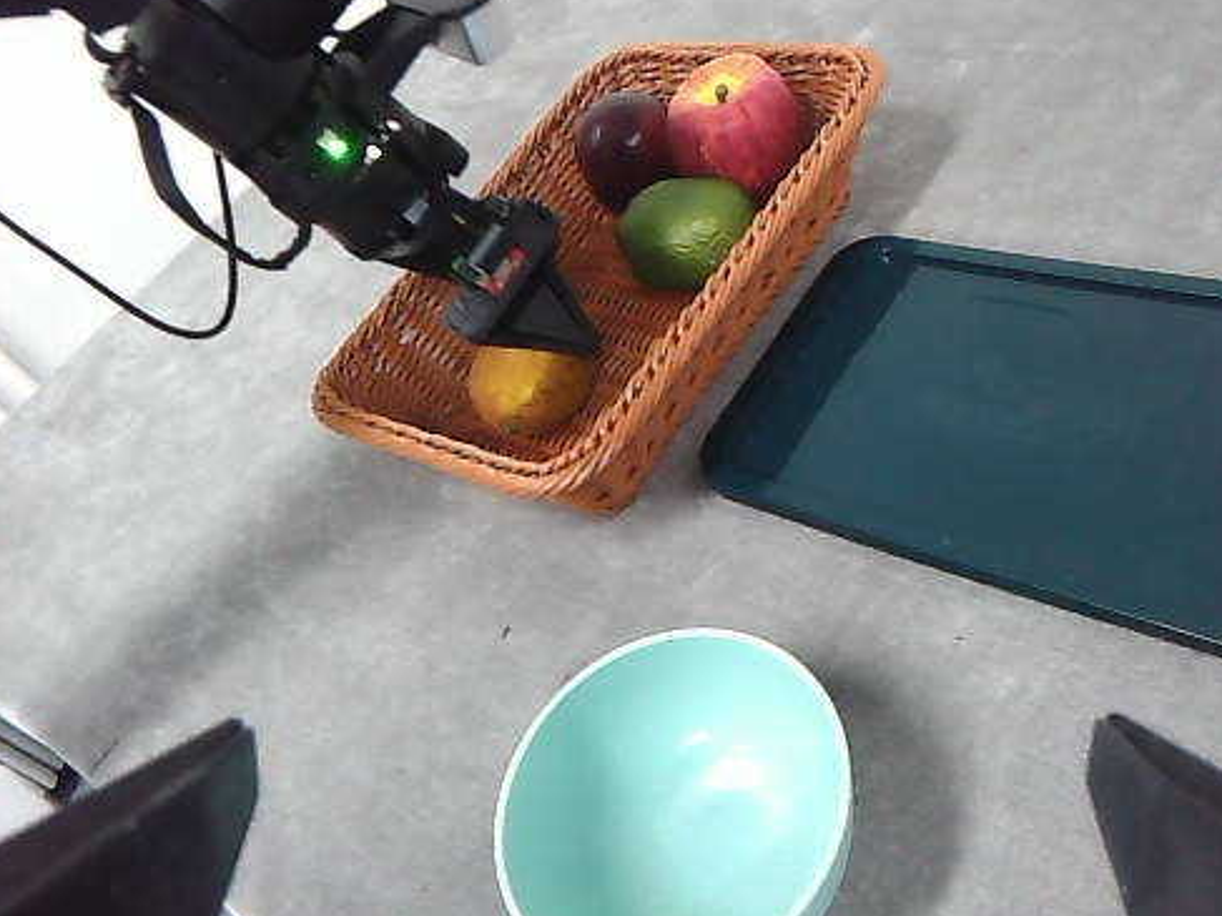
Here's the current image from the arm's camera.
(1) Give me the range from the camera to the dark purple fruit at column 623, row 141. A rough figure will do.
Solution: 59 centimeters
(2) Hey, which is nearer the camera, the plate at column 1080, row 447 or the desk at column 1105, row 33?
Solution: the plate
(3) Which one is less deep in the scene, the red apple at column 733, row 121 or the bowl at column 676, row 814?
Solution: the bowl
